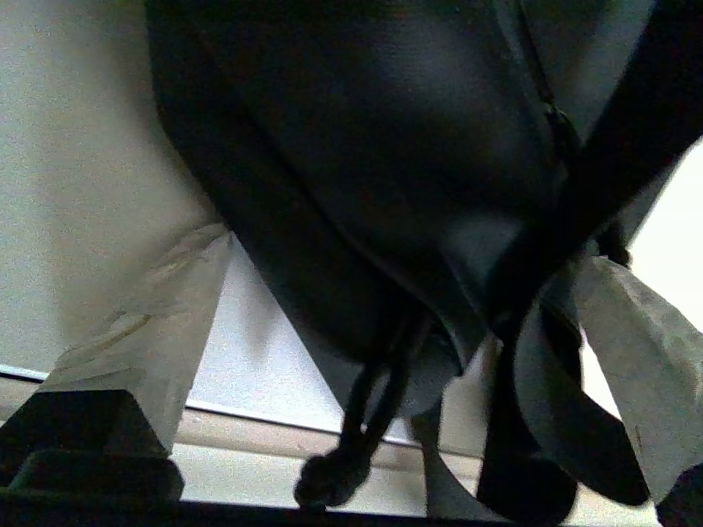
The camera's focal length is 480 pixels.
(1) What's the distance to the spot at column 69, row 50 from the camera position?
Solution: The picture puts the spot at column 69, row 50 at a depth of 5.2 inches.
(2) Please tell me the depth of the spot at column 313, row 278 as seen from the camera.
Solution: The distance from the camera to the spot at column 313, row 278 is 4.7 inches.
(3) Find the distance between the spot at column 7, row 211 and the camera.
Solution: The z-distance from the camera to the spot at column 7, row 211 is 4.7 inches.
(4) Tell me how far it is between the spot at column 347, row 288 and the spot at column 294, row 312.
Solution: The spot at column 294, row 312 lies at a distance from the spot at column 347, row 288 of about 0.6 inches.
